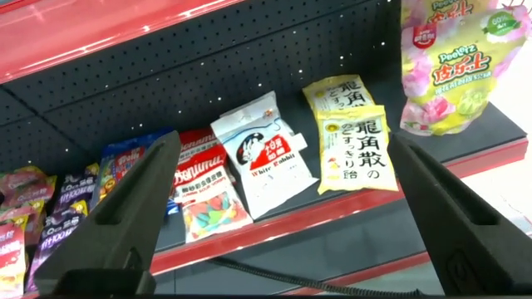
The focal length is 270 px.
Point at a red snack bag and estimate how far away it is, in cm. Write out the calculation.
Position in the image: (214, 214)
Endpoints: (190, 158), (220, 232)
Size in pixels = sqrt((220 - 190)^2 + (232 - 158)^2) = 80 px
Actual size ≈ 15.8 cm
Distance = focal length * actual size / size in pixels = 270 * 15.8 / 80 = 53.3 cm
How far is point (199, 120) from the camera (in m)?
0.638
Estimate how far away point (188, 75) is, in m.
0.553
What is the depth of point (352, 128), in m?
0.526
